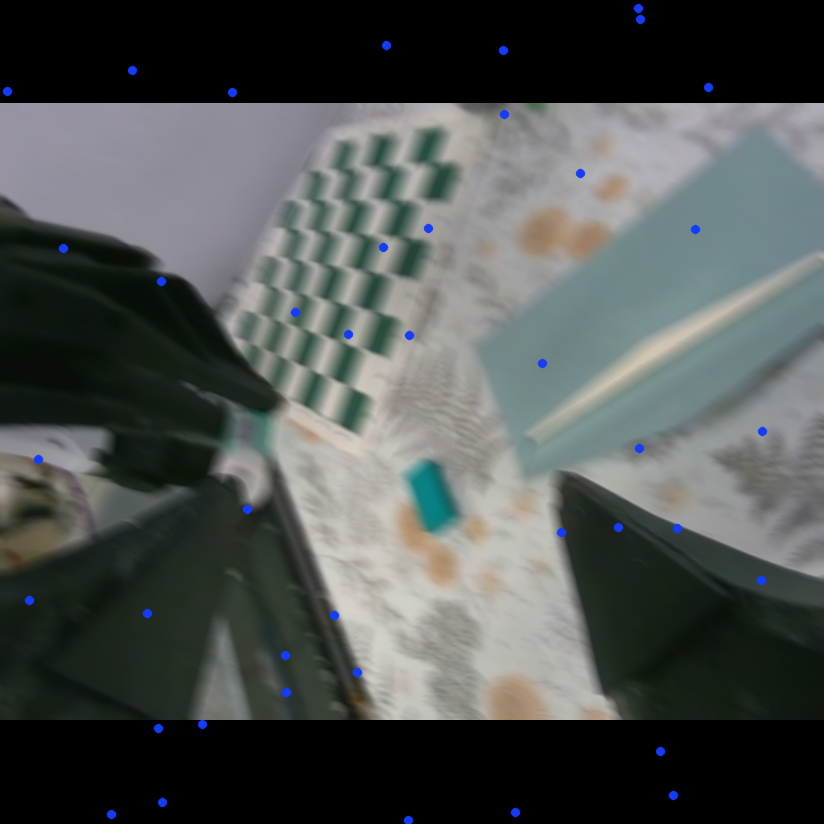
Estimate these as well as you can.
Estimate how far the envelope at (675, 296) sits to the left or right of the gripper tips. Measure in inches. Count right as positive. 6.4
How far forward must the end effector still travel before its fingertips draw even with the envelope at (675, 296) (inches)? 7.2
